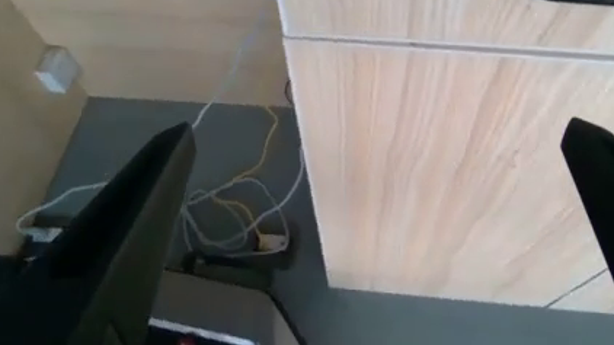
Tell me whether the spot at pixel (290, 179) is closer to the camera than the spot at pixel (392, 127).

no

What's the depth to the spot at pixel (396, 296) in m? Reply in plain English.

Somewhere near 1.06 m.

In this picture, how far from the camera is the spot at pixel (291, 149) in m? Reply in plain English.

Close to 1.28 m.

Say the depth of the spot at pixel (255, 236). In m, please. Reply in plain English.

Approximately 1.21 m.

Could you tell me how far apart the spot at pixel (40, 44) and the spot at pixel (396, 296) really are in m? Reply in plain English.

Estimated: 1.08 m.

